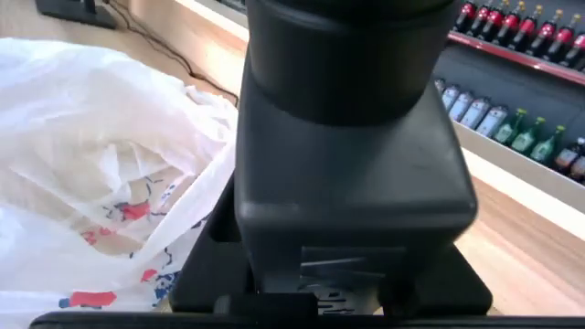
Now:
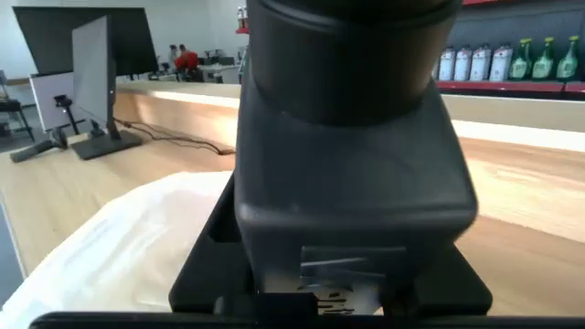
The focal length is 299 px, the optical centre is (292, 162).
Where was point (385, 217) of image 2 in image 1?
on the gripper
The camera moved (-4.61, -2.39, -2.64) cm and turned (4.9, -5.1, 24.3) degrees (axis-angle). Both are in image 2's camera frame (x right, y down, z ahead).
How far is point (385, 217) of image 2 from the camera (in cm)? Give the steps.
Match in image 1: it moves with the camera, so can't triangulate
Depth by eye ≈ 5.4 cm
